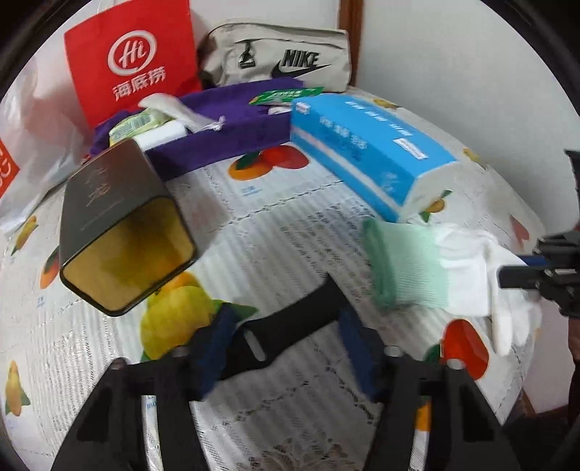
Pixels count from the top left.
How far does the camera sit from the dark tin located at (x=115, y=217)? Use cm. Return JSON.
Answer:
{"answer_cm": 8.4}
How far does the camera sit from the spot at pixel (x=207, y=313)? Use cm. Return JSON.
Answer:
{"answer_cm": 12.4}
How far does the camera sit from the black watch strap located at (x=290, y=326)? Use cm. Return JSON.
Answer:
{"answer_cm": 11.9}
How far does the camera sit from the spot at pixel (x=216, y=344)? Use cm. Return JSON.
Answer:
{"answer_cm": 8.5}
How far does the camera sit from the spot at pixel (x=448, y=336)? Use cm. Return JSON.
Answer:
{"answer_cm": 11.2}
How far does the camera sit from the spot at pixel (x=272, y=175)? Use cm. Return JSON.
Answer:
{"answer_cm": 20.0}
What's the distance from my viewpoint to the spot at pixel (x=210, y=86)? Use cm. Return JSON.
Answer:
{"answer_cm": 35.2}
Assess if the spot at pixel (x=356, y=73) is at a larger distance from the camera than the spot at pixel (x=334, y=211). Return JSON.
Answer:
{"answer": true}
